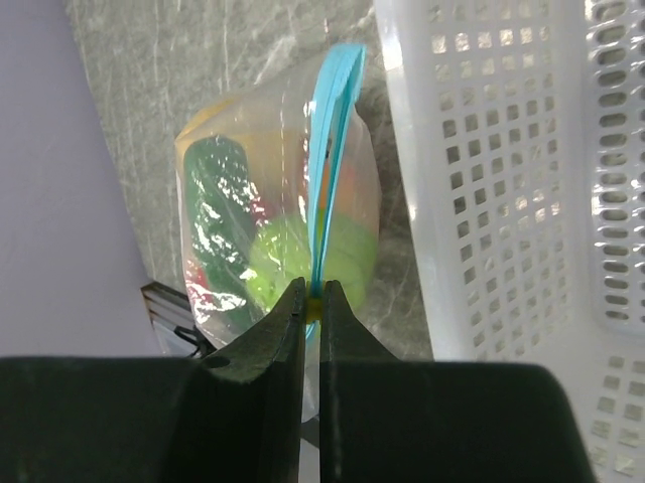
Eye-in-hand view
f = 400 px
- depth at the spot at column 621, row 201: 20 centimeters.
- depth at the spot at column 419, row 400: 3 centimeters.
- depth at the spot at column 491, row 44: 16 centimeters.
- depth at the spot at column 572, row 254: 21 centimeters.
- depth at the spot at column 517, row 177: 18 centimeters.
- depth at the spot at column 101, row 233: 68 centimeters.
